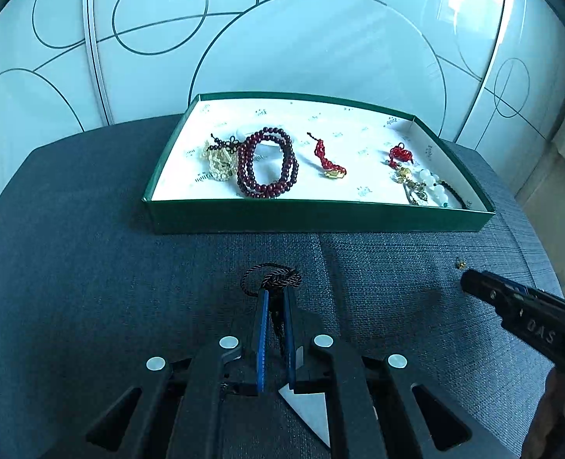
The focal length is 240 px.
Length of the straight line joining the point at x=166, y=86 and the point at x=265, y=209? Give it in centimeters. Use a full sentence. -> The Euclidean distance from the point at x=166, y=86 to the point at x=265, y=209 measures 30.6 centimetres.
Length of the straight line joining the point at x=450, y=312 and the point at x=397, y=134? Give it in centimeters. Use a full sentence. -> The Euclidean distance from the point at x=450, y=312 to the point at x=397, y=134 measures 28.0 centimetres.
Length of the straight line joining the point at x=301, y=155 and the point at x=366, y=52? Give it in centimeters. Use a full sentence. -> The Euclidean distance from the point at x=301, y=155 to the point at x=366, y=52 measures 23.5 centimetres.
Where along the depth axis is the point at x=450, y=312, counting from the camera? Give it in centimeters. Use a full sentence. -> By my estimate, the point at x=450, y=312 is 14.4 centimetres from the camera.
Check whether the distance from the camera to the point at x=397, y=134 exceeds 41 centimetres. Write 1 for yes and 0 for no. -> 0
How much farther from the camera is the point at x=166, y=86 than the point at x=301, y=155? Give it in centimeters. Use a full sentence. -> Subtracting the depth of the point at x=301, y=155 from that of the point at x=166, y=86 gives 4.8 centimetres.
